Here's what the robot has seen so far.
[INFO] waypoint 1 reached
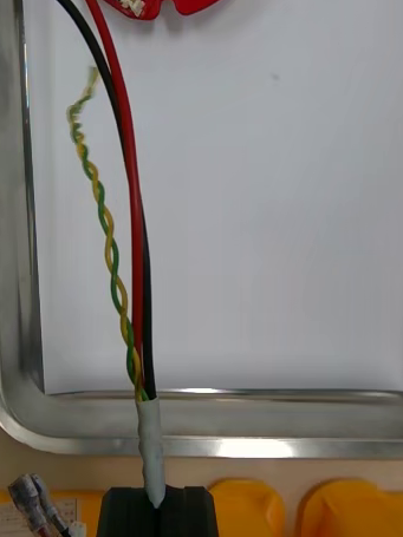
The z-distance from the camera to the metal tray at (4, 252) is 203 millimeters.
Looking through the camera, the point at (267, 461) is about 271 millimeters away.
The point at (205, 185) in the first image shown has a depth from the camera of 225 millimeters.
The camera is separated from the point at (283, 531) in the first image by 282 millimeters.
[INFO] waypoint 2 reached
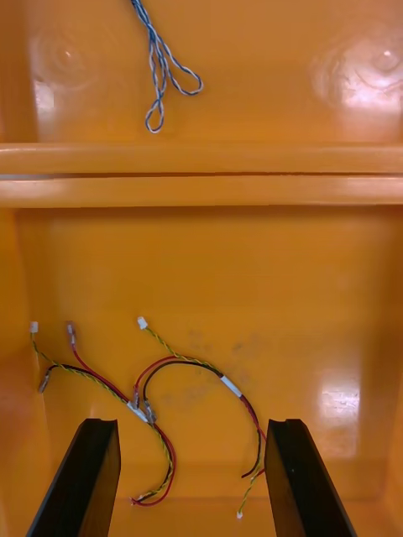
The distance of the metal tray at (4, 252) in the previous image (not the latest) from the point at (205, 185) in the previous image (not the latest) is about 98 millimeters.
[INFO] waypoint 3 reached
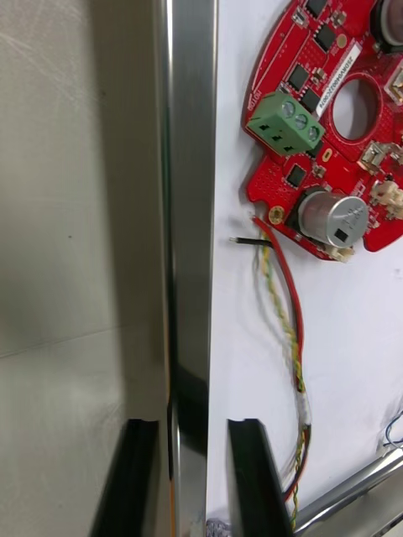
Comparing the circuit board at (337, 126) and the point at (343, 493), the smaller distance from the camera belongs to the circuit board at (337, 126).
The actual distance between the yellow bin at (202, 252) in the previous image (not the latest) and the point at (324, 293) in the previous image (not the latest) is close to 99 millimeters.
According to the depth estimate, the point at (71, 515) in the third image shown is 126 millimeters from the camera.
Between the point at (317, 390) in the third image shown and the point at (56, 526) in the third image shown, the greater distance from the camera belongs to the point at (317, 390) in the third image shown.
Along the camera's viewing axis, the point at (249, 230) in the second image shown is 241 millimeters out.
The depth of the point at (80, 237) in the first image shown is 225 millimeters.
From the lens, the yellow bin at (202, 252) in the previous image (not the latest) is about 245 millimeters away.
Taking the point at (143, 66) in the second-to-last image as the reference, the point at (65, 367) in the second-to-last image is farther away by 54 millimeters.
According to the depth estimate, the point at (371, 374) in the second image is 272 millimeters from the camera.
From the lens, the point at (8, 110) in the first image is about 197 millimeters away.
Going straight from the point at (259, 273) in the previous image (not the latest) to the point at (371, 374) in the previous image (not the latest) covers 130 millimeters.
